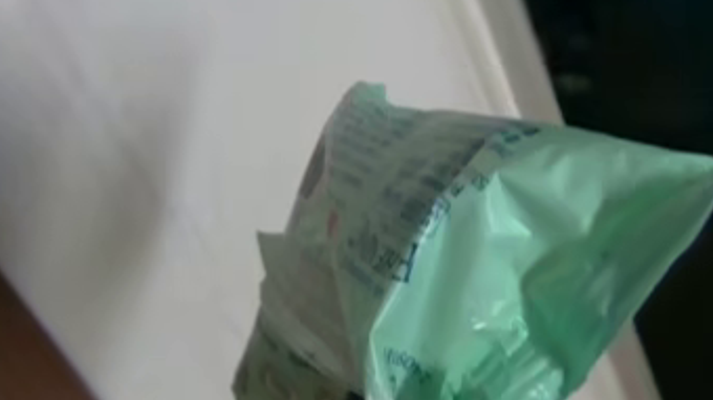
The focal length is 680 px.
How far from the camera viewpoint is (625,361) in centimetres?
43.0

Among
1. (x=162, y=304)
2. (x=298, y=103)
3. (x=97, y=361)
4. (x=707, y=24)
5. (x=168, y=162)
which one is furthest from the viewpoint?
(x=707, y=24)

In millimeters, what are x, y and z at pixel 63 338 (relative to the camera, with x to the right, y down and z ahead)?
(-201, 96, 500)

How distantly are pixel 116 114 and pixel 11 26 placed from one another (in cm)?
6.9

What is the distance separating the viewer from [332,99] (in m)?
0.356

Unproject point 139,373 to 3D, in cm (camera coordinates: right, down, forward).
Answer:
(-15.0, 12.2, 50.0)

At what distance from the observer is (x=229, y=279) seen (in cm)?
43.5

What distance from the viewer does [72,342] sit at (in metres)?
0.500

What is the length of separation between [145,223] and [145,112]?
0.248 feet

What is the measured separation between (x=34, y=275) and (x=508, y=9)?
0.351 metres

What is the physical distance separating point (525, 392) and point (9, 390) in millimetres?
454

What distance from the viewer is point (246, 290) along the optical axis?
0.437m

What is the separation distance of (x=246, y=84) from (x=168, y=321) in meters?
0.187

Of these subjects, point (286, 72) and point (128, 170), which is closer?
point (286, 72)

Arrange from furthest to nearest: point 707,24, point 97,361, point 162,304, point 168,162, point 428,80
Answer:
1. point 707,24
2. point 97,361
3. point 162,304
4. point 168,162
5. point 428,80

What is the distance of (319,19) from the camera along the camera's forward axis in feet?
1.100

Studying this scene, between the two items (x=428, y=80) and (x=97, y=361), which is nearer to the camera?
(x=428, y=80)

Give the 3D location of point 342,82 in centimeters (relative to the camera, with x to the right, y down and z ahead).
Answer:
(-0.6, -6.0, 35.0)

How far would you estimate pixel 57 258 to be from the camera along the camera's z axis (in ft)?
1.512

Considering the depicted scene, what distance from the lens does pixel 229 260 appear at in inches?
16.83

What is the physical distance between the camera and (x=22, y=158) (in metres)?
0.424

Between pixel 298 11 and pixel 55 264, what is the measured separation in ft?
0.815
